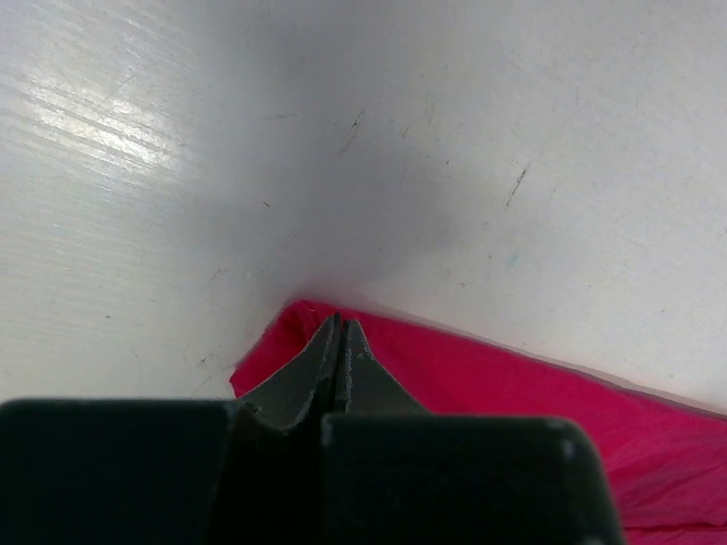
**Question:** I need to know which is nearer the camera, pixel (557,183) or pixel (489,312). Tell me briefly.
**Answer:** Comparing pixel (557,183) and pixel (489,312), the smaller distance from the camera belongs to pixel (557,183).

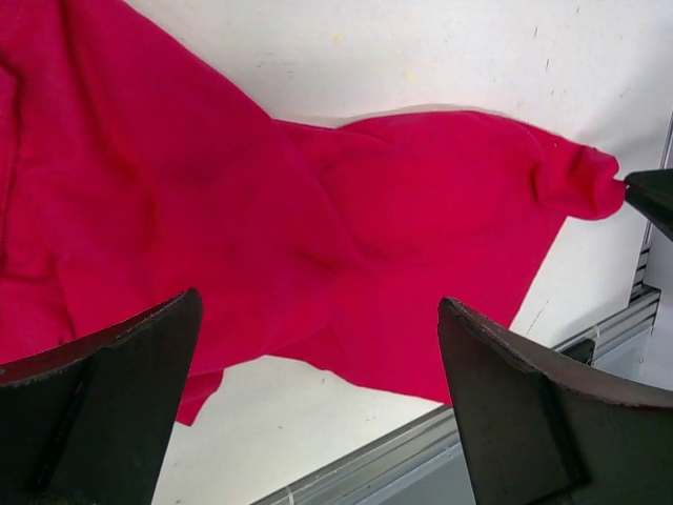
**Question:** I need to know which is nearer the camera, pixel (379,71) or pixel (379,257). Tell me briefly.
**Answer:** Comparing pixel (379,71) and pixel (379,257), the smaller distance from the camera belongs to pixel (379,71).

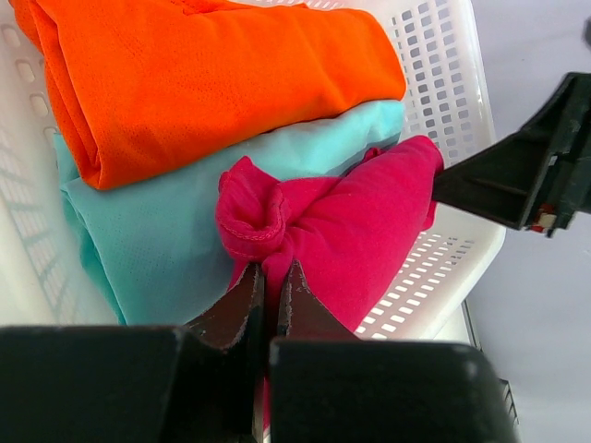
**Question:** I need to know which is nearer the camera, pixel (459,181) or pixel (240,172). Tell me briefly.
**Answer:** Comparing pixel (459,181) and pixel (240,172), the smaller distance from the camera belongs to pixel (240,172).

